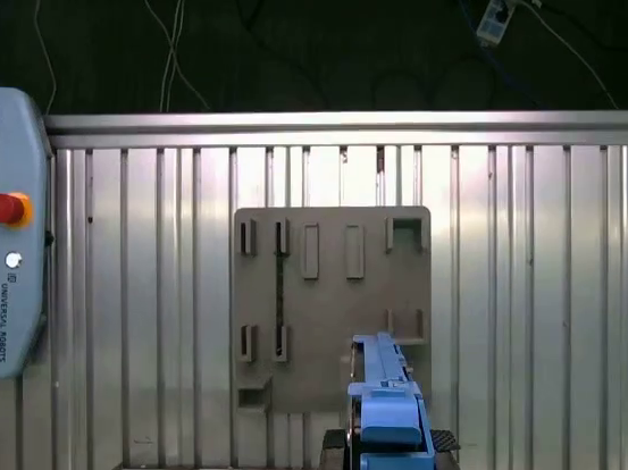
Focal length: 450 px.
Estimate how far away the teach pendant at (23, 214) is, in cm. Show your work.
True size ≈ 28.4 cm
Opposite edges: (23, 92), (23, 368)
Size in pixels = 368 − 92 = 276 px
Distance from the camera = focal length × true size ÷ size in pixels = 450 × 28.4 ÷ 276 = 46.3 cm
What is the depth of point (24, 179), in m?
0.450
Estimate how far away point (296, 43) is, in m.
1.313
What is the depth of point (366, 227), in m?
0.477
